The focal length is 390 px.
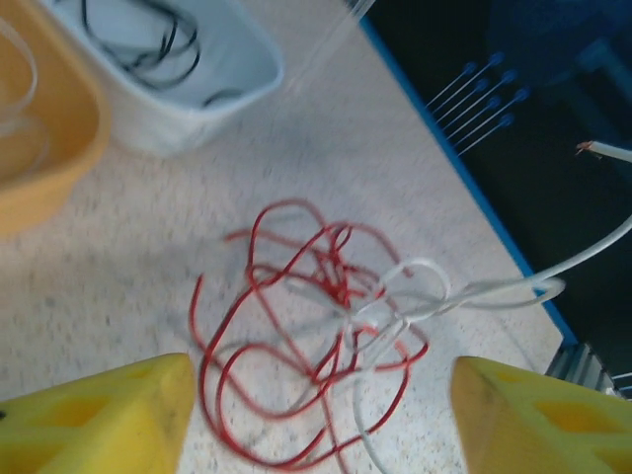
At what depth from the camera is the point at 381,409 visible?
294 mm

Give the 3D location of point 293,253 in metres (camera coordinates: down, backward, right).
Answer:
(0.014, -0.319, -0.018)

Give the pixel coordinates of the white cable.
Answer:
(420,265)

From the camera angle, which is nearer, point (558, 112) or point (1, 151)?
point (1, 151)

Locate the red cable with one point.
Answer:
(336, 286)

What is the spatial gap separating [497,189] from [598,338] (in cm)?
27.8

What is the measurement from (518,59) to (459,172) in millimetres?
191

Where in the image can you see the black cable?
(148, 54)

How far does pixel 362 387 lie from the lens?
0.294 m

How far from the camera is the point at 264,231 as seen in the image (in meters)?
0.311

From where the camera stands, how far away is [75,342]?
196 mm

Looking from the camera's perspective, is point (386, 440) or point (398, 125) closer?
point (386, 440)

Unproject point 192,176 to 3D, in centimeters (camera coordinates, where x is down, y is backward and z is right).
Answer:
(-4.6, -29.5, -9.5)

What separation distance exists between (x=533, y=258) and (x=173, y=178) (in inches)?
23.11

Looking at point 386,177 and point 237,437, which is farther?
point 386,177

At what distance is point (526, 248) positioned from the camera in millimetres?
636

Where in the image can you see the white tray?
[213,98]

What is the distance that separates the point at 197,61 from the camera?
0.340 metres

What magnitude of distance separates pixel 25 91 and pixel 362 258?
282mm

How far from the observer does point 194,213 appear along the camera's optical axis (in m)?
0.279

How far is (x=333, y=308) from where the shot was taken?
1.036 feet
